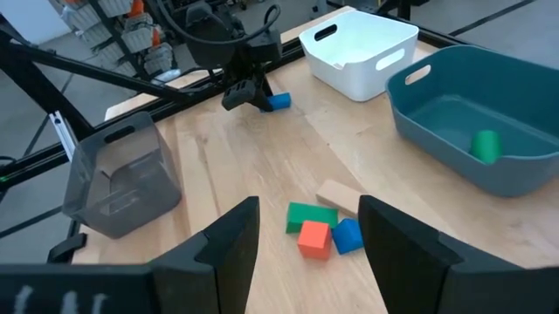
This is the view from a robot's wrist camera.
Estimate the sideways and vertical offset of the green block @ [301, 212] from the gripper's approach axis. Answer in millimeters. The alignment correction needed for the green block @ [301, 212] in the end effector's frame is 14 mm to the right and 126 mm down.
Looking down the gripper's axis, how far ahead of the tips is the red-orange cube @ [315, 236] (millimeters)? The red-orange cube @ [315, 236]: 158 mm.
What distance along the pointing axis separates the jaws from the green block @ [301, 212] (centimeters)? Approx. 20.2 cm.
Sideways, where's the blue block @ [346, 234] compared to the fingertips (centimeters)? From here, 6.0 cm to the right.
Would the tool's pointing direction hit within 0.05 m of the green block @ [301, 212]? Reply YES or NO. NO
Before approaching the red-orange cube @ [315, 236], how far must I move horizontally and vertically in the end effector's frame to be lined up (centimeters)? It's 2.6 cm to the right and 13.0 cm down in the gripper's frame.
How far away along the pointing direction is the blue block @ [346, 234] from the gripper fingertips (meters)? About 0.164 m.
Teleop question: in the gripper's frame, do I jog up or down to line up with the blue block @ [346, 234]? To aim directly at the blue block @ [346, 234], the end effector must shift, in its own frame, down.
